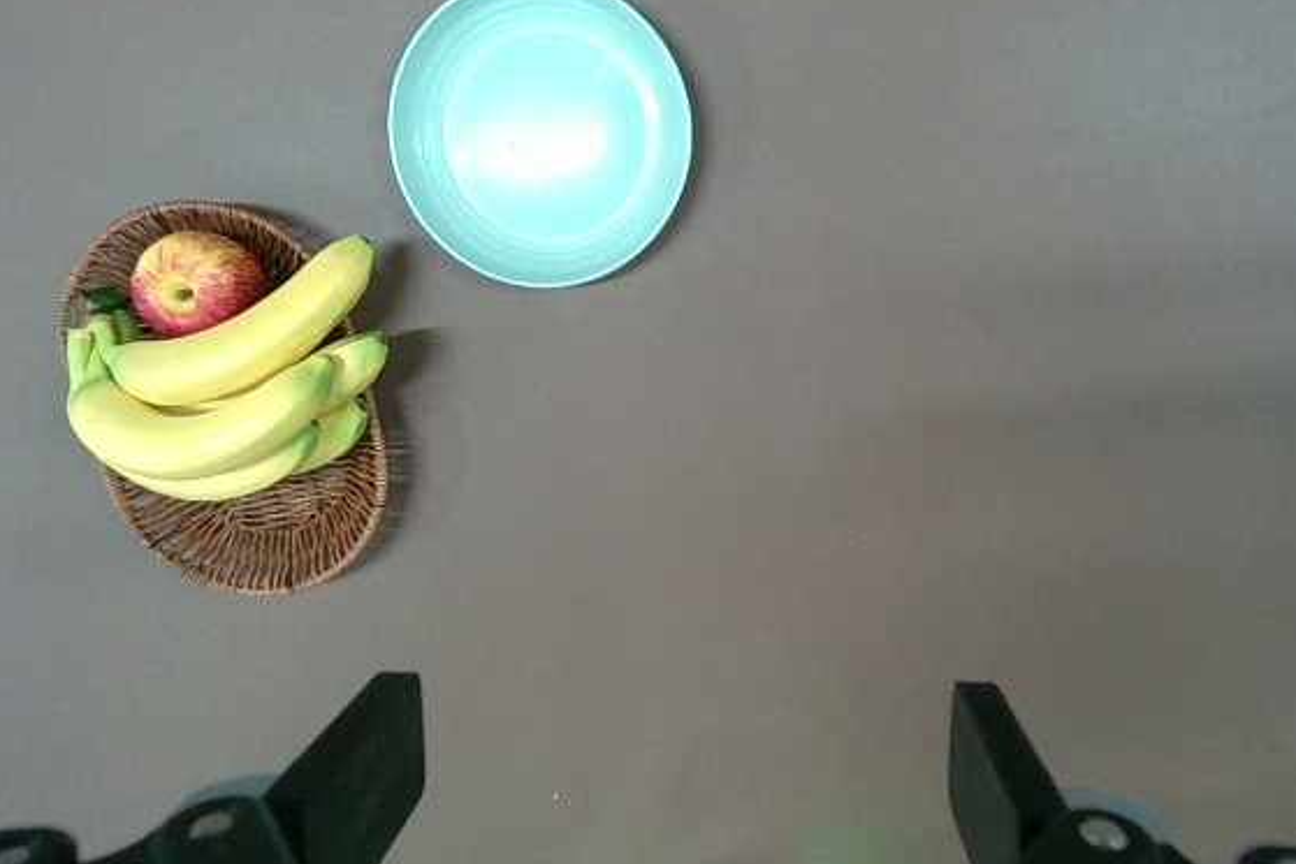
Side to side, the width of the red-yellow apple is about 3.0 inches.
